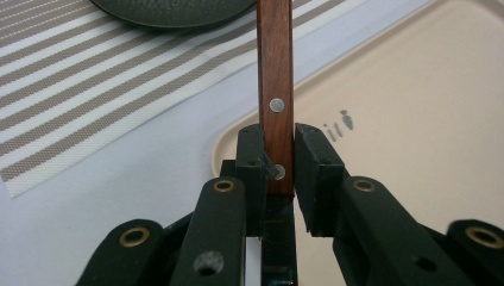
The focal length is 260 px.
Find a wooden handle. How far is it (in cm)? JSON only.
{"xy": [268, 35], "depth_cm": 10.1}
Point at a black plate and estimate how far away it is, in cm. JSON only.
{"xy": [159, 14], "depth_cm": 25.0}
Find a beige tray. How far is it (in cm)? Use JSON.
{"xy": [415, 86], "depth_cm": 25.0}
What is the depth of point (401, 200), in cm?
20.3
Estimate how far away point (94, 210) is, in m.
0.185
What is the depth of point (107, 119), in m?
0.216
